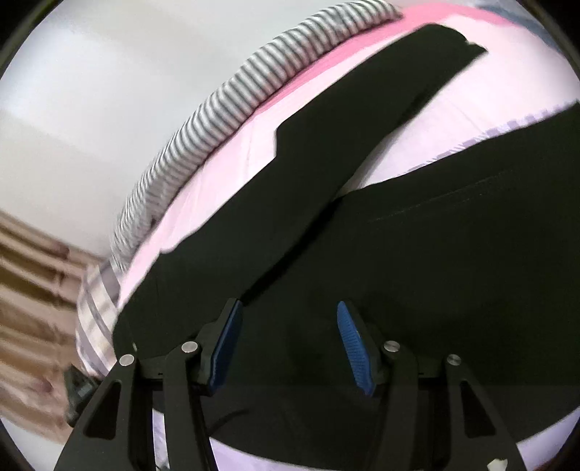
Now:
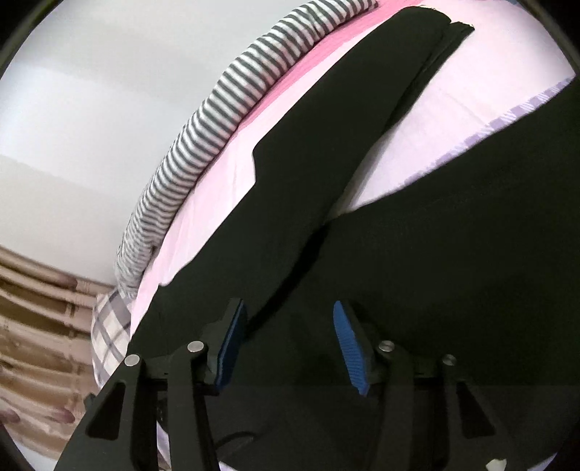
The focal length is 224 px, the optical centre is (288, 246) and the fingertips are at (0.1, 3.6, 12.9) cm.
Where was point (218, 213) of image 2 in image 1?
[226, 190]
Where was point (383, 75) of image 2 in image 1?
[399, 81]
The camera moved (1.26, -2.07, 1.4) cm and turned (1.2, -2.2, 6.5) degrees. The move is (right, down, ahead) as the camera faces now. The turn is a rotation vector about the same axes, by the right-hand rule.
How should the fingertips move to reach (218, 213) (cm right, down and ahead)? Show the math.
Match in image 1: (226, 190)
Lens distortion: too large to triangulate
Depth by eye ≈ 28.9 cm
Right of the camera ≈ -9.3 cm
Down from the camera ≈ -4.5 cm
From the fingertips = (right, down, depth) - fingertips = (-9.3, -4.5, 28.9) - (0.1, 3.6, 12.9) = (-9.4, -8.1, 16.0) cm
Would the fingertips close on that exact spot? no
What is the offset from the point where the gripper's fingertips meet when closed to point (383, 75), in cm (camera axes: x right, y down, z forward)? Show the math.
Match in image 1: (399, 81)
Lens distortion: too large to triangulate
Depth by eye ≈ 13.8 cm
Right of the camera ≈ 8.3 cm
Down from the camera ≈ -15.0 cm
From the fingertips = (right, down, depth) - fingertips = (8.3, -15.0, 13.8) - (0.1, 3.6, 12.9) = (8.2, -18.6, 0.9) cm
Would the fingertips close on that exact spot? no
